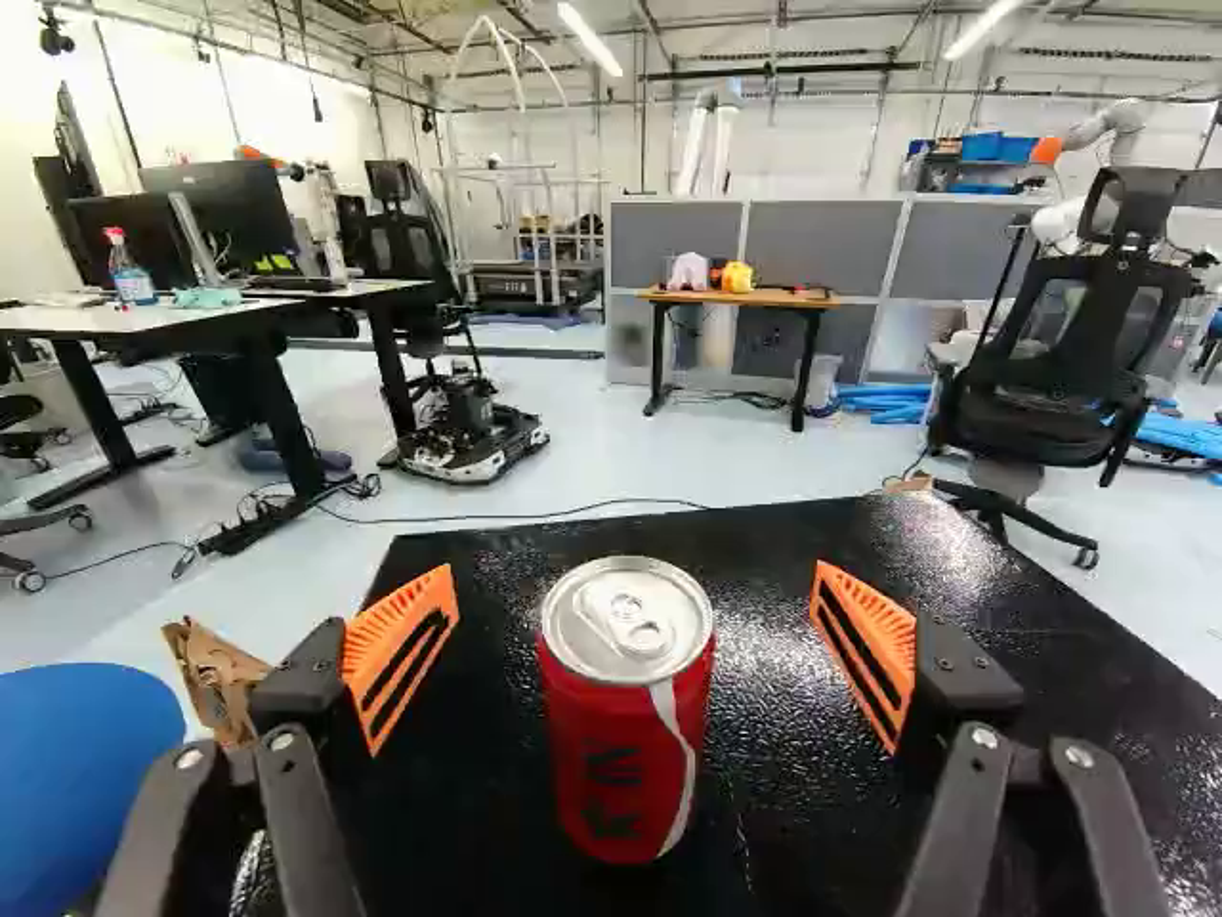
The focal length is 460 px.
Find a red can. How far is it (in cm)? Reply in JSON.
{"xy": [627, 738], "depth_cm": 13.8}
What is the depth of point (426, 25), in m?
5.99
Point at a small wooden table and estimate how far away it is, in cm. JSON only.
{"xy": [734, 298], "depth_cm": 229.7}
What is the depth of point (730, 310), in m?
2.82
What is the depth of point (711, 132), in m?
2.82
